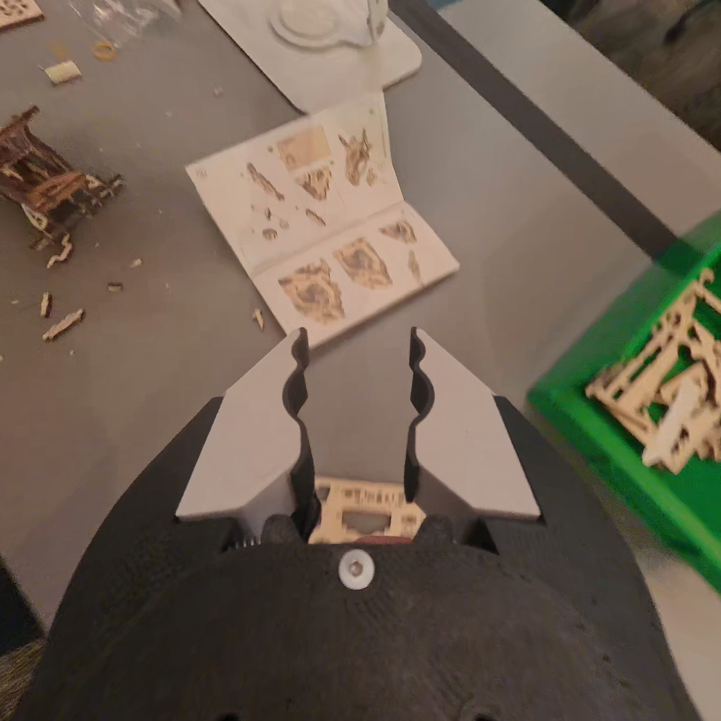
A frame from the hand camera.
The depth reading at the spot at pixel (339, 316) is 0.24 metres.
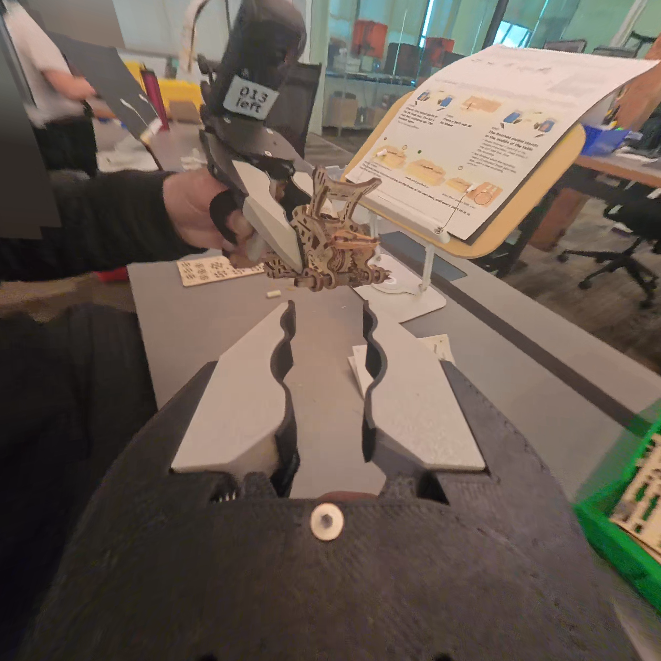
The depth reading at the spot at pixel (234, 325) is 0.48 metres.
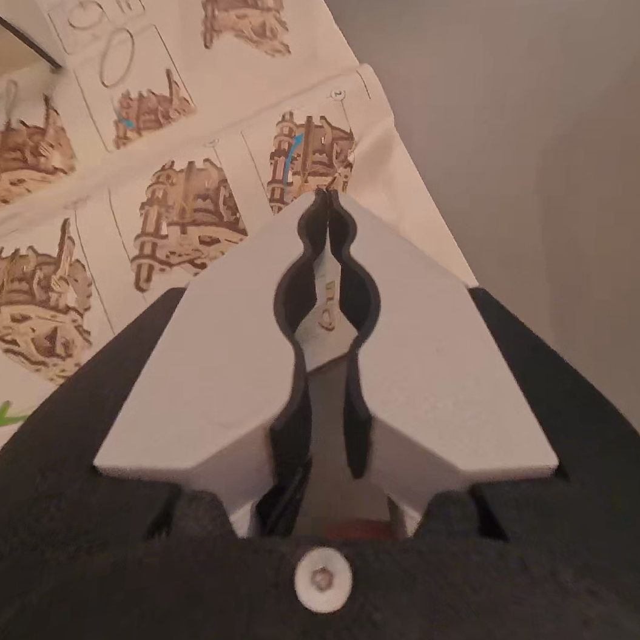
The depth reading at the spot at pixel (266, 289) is 0.09 metres.
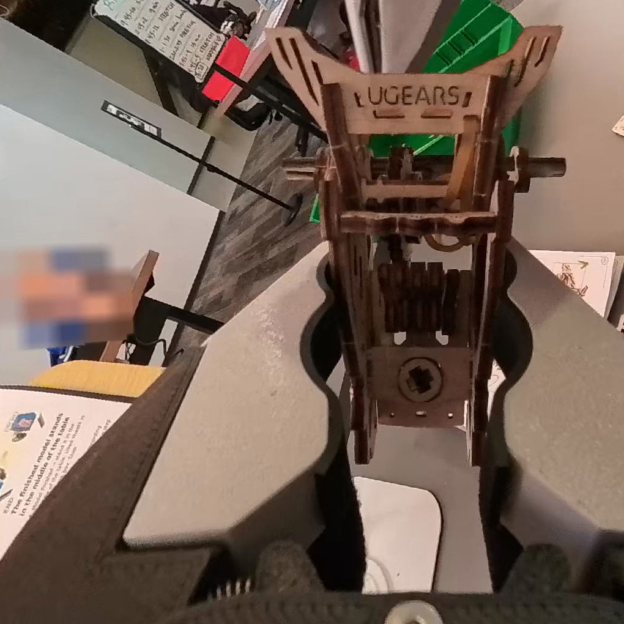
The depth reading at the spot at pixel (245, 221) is 4.54 metres.
